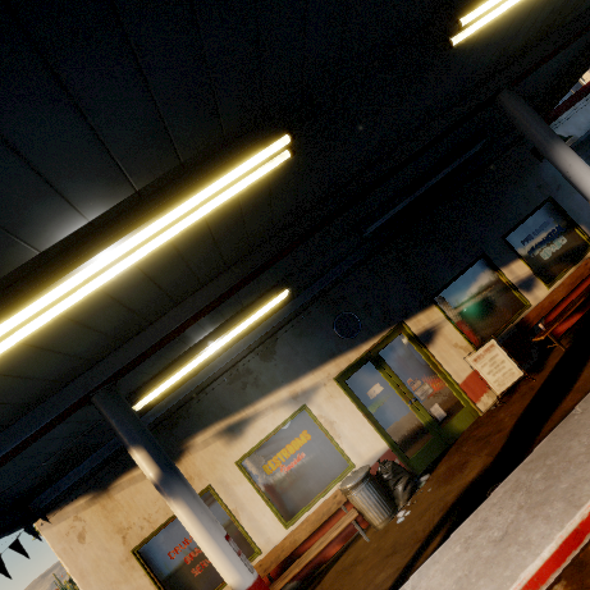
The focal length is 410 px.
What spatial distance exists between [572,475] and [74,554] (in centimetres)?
804

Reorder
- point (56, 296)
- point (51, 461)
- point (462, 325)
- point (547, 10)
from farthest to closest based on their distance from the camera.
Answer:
1. point (462, 325)
2. point (51, 461)
3. point (547, 10)
4. point (56, 296)

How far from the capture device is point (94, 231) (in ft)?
8.77

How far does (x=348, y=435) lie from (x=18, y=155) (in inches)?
284

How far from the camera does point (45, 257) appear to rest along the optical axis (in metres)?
2.61

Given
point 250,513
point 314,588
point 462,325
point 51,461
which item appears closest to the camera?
point 51,461

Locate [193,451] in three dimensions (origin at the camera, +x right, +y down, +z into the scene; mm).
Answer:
(-1888, 2988, 7788)

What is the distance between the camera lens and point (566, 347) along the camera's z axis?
308 inches

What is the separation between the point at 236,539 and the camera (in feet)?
24.3

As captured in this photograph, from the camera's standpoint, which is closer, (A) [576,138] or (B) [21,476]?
(B) [21,476]

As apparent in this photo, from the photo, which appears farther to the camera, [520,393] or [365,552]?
[520,393]

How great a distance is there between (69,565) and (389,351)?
7035 millimetres

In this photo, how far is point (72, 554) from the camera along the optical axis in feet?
24.0

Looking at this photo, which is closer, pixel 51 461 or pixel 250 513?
pixel 51 461

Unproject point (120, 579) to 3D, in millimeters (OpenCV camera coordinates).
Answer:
(-3043, 5034, 7197)

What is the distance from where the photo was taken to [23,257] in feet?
8.19

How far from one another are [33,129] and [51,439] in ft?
15.5

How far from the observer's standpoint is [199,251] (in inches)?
153

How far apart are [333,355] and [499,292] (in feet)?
13.2

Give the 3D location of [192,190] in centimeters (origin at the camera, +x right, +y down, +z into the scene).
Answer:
(-66, -68, 282)

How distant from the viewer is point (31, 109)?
1.85 metres

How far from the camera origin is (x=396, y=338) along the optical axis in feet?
28.0

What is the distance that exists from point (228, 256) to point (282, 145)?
68.8 inches
